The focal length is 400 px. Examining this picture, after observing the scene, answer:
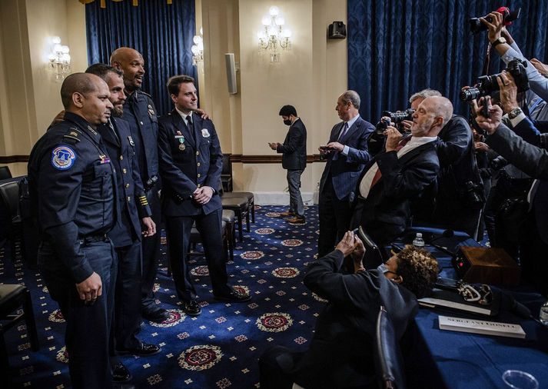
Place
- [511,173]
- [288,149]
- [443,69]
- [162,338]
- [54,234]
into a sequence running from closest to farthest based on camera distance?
[54,234] < [162,338] < [511,173] < [288,149] < [443,69]

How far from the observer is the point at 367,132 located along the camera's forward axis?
3.33 m

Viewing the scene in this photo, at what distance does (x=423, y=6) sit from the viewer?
6332 mm

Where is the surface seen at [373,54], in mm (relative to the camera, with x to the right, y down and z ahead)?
(1626, -2283, 6531)

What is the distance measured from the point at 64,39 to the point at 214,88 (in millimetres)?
3305

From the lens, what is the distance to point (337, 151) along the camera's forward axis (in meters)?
3.27

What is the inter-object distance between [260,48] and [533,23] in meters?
4.23

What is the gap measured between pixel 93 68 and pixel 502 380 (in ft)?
6.93

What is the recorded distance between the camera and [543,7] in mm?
6094

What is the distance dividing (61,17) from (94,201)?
24.2 ft

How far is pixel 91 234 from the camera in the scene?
1660mm

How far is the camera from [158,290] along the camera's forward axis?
3201 millimetres

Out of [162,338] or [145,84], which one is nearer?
[162,338]

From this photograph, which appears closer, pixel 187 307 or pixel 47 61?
pixel 187 307

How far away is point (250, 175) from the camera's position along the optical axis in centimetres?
655

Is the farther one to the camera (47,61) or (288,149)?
(47,61)

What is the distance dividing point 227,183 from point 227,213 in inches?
105

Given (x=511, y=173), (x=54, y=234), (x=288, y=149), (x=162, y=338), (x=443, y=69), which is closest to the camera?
(x=54, y=234)

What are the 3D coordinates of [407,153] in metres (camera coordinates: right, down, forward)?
(0.78, -0.24, 2.34)

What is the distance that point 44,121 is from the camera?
6926mm

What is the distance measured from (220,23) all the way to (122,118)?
470 centimetres

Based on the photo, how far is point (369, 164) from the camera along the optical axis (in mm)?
2586

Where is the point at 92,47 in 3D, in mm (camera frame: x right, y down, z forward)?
(-3411, -2768, 7547)
